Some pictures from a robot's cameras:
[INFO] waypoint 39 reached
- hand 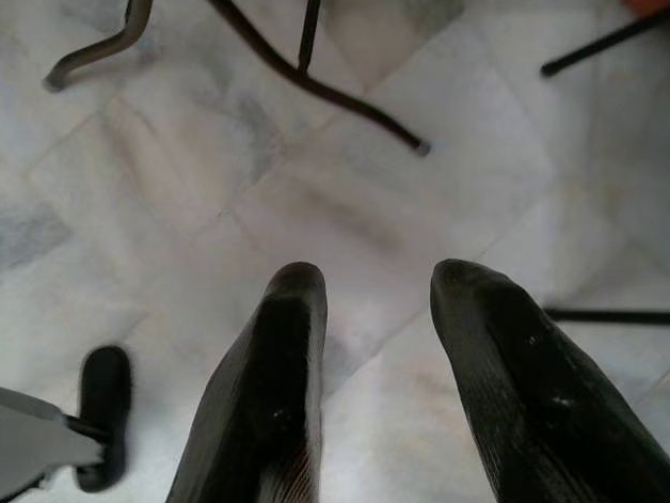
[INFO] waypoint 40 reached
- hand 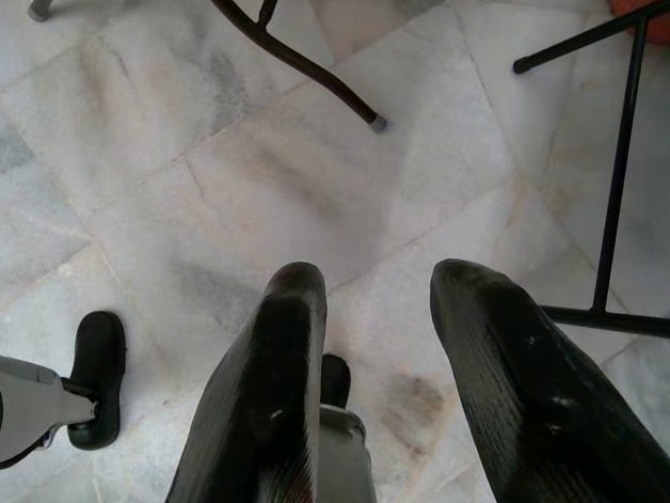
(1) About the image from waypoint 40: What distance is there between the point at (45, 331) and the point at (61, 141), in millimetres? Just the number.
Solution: 306
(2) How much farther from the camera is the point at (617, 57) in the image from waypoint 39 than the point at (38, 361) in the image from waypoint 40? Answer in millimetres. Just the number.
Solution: 188
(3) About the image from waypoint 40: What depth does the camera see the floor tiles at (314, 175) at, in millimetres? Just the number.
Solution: 697
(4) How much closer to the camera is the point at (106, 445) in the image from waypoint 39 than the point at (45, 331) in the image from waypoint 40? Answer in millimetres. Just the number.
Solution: 87
